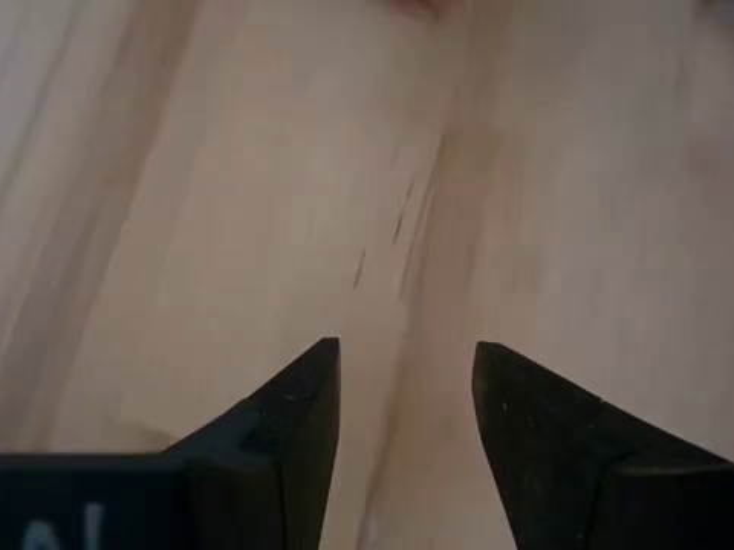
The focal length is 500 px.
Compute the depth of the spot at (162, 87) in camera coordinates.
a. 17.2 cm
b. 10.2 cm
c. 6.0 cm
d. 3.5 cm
a
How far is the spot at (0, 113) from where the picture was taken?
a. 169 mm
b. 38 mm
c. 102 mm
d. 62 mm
a
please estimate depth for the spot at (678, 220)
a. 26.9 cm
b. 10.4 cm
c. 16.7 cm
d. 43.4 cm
c
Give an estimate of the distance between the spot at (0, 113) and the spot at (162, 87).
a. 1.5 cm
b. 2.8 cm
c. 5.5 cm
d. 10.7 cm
c
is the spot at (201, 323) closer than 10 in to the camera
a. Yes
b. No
a
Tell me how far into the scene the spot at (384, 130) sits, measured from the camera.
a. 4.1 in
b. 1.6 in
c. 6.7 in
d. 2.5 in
c
